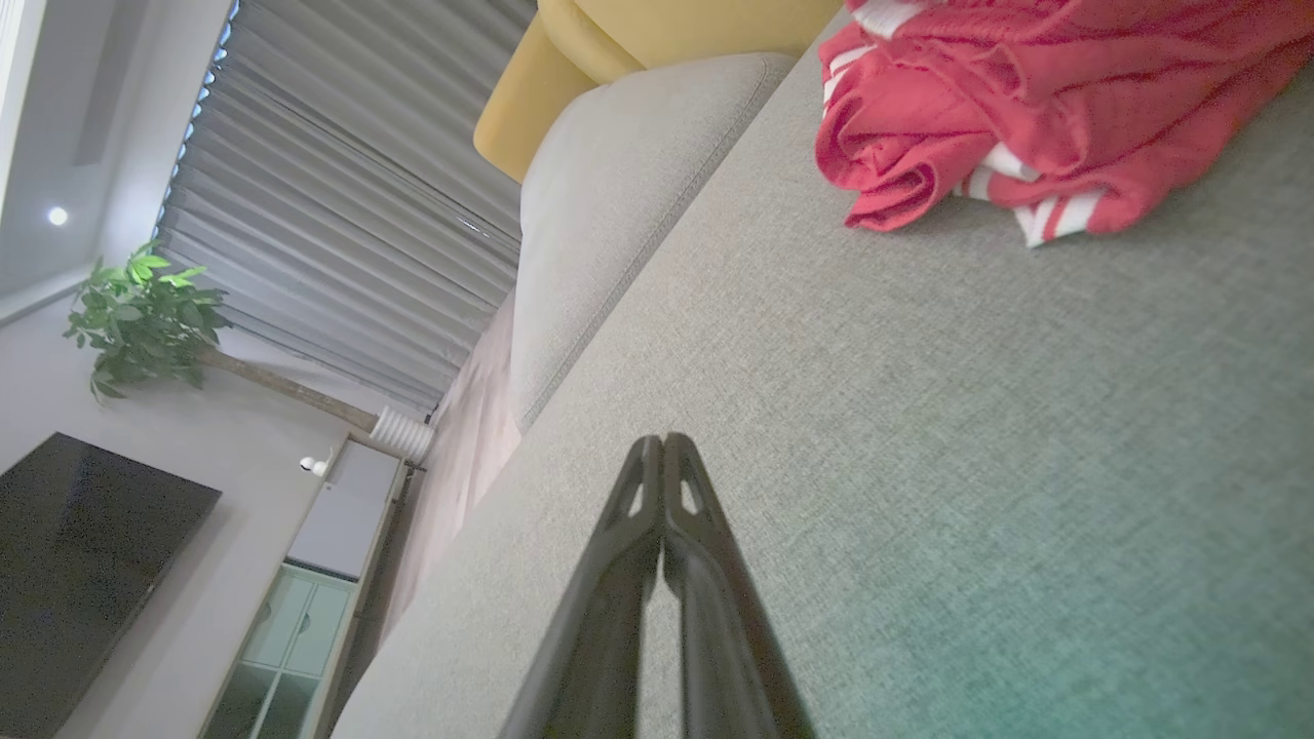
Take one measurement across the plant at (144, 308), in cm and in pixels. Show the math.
Actual span ≈ 69.5 cm
Edge pixels: (137, 250), (154, 378)
Span in the image = √((154 - 137)² + (378 - 250)²) = 129 px
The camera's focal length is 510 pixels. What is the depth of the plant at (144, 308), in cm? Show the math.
Depth = focal length × actual span / span in the image = 510 × 69.5 / 129 = 274.8 cm
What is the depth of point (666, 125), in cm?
60.0
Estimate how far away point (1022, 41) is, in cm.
11.4
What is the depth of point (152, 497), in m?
2.200
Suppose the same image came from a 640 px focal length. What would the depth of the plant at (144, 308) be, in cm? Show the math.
Depth = focal length × actual span / span in the image = 640 × 69.5 / 129 = 344.8 cm
